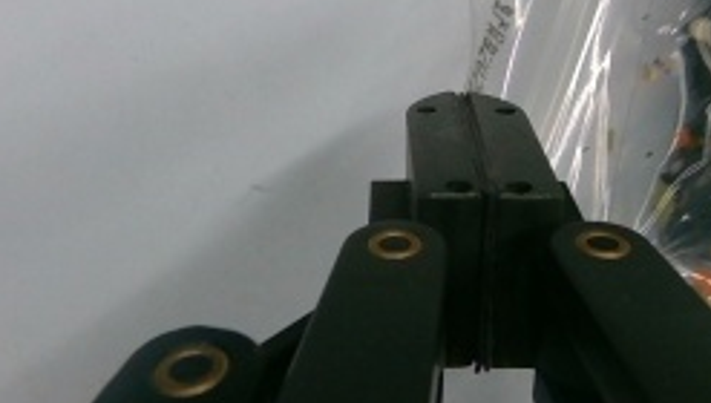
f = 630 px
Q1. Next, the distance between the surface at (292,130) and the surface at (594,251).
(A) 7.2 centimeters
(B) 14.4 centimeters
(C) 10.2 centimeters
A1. (A)

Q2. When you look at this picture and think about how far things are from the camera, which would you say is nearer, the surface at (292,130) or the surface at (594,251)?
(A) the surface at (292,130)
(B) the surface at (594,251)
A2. (B)

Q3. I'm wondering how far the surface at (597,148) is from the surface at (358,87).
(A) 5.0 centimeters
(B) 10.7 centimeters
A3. (A)

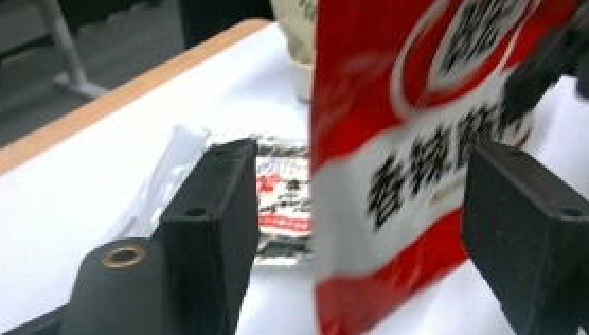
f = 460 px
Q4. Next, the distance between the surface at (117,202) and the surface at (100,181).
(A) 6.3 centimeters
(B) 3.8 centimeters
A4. (B)

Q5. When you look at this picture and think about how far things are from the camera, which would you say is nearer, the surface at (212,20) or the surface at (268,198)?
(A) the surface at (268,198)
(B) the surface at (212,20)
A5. (A)

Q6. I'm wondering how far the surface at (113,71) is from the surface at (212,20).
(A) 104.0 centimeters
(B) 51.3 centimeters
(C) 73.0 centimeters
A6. (C)

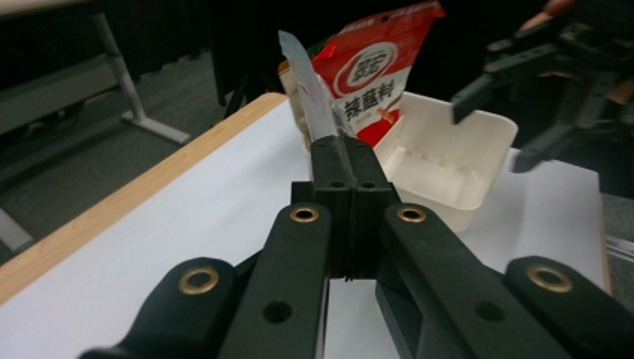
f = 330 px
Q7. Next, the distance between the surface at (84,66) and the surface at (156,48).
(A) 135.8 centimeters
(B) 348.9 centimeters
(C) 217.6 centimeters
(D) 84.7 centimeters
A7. (D)

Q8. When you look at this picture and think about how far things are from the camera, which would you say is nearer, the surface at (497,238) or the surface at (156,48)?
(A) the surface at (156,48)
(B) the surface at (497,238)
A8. (B)

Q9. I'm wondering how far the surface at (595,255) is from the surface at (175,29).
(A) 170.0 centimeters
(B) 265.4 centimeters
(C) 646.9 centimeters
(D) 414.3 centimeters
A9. (B)

